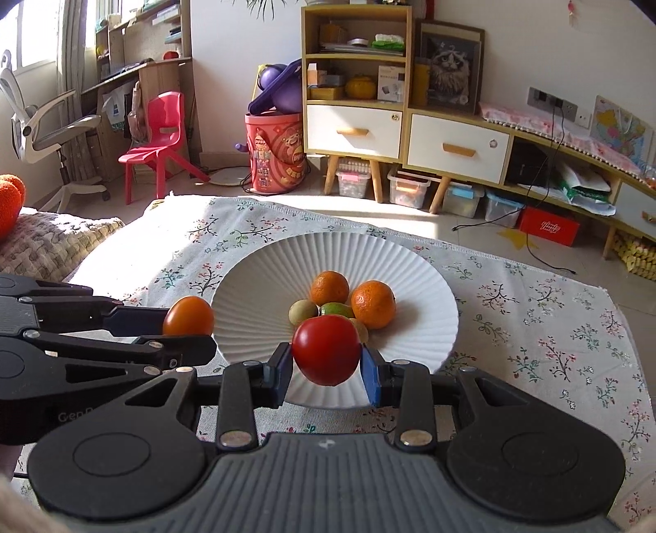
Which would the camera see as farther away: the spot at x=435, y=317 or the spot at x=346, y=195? Measured from the camera, the farther of the spot at x=435, y=317 and the spot at x=346, y=195 is the spot at x=346, y=195.
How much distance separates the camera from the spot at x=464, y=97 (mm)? From where the picture was taken, the spot at x=464, y=97 is about 1015 millimeters away.
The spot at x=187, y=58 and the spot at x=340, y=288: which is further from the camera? Given the spot at x=187, y=58 and the spot at x=340, y=288, the farther one from the lens is the spot at x=187, y=58.
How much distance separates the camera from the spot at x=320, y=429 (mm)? The spot at x=320, y=429 appears at a camera distance of 206 millimeters.
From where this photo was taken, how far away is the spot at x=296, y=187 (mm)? The camera's distance to the spot at x=296, y=187 comes out to 1342 millimeters.
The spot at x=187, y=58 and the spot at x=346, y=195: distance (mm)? From the spot at x=187, y=58 to the spot at x=346, y=195 it is 1226 millimeters.
